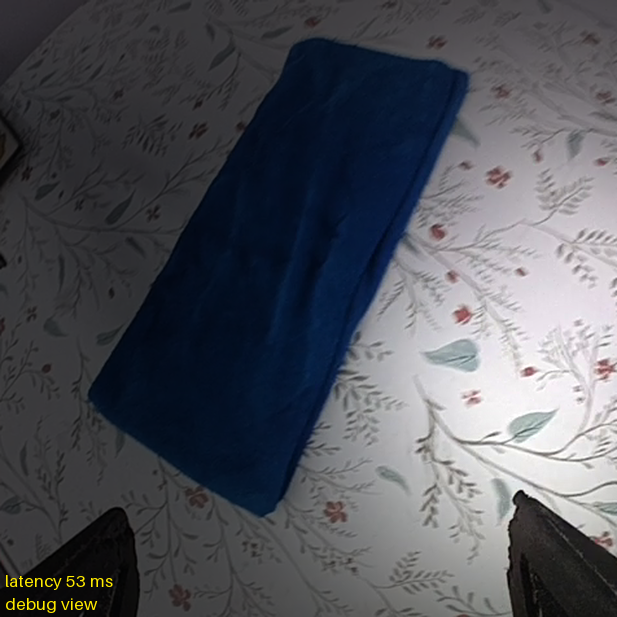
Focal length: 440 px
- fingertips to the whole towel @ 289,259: 20.0 centimeters.
